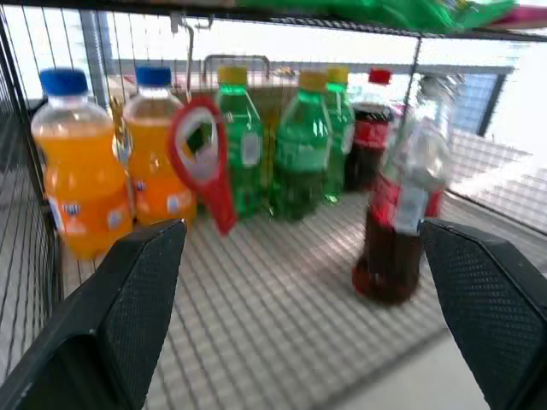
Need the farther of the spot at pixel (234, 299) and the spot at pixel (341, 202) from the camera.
the spot at pixel (341, 202)
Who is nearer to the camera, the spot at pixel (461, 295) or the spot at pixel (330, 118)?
the spot at pixel (461, 295)
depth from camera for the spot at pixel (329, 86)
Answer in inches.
15.0 in
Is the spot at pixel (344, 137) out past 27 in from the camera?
nope
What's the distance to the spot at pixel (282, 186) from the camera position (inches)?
14.6 in
